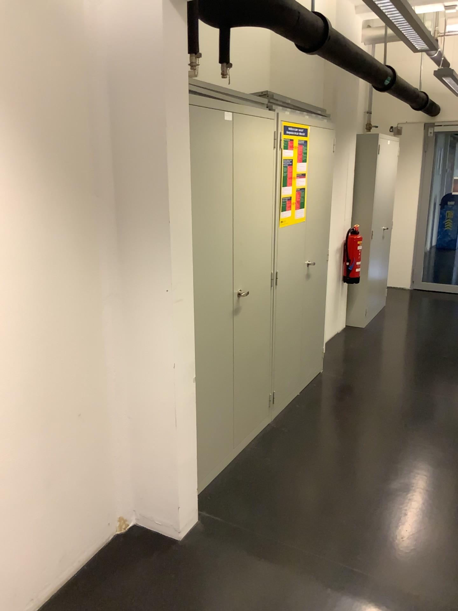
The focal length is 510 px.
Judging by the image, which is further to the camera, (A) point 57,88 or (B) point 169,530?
(B) point 169,530

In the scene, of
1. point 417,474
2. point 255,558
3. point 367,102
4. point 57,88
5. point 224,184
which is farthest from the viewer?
point 367,102

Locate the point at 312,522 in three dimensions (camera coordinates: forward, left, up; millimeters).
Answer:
(2344, -390, -1035)

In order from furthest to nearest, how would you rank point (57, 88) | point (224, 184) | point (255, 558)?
1. point (224, 184)
2. point (255, 558)
3. point (57, 88)

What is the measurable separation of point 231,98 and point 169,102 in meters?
0.77

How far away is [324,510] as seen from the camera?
2424 millimetres

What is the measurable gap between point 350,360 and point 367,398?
753mm

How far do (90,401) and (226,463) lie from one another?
1039 mm

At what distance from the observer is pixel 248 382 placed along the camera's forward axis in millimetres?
2967

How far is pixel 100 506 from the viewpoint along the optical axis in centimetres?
222

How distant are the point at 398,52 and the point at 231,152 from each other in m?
2.28

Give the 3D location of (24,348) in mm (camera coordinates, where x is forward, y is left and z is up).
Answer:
(1729, 696, -169)

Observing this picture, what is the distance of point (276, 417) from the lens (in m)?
3.34

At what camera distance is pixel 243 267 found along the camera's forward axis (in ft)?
9.09

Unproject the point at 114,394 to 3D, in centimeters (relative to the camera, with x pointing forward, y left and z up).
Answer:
(221, 49, -41)

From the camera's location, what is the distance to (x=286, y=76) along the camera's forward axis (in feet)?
12.3

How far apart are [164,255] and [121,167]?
38 centimetres

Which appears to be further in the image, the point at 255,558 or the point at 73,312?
the point at 255,558

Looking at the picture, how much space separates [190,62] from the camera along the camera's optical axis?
2107 mm

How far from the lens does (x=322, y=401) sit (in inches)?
141

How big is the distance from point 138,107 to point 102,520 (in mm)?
1741

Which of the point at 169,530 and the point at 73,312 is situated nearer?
the point at 73,312

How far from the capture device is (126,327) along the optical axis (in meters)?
2.14
